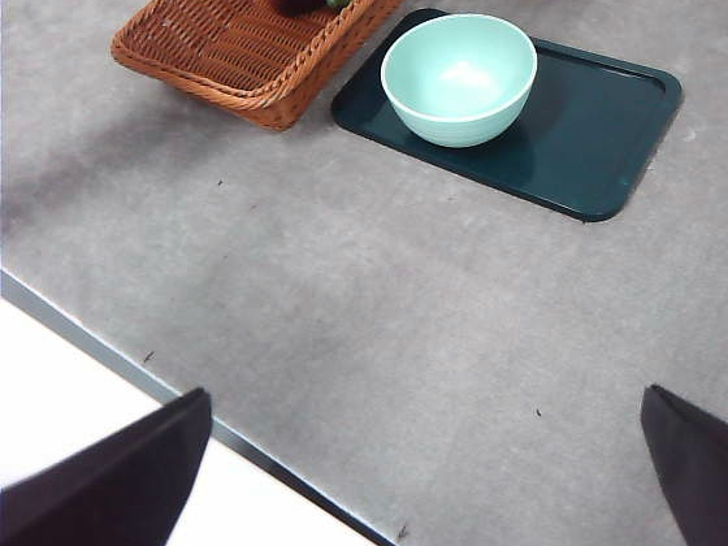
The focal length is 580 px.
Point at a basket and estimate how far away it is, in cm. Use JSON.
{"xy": [212, 38], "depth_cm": 58.1}
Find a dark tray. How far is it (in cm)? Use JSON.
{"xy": [576, 150], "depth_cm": 46.6}
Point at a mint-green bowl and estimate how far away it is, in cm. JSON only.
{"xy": [458, 74], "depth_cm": 50.3}
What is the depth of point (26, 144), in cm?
54.7
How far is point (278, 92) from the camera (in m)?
0.46
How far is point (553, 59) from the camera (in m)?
0.52
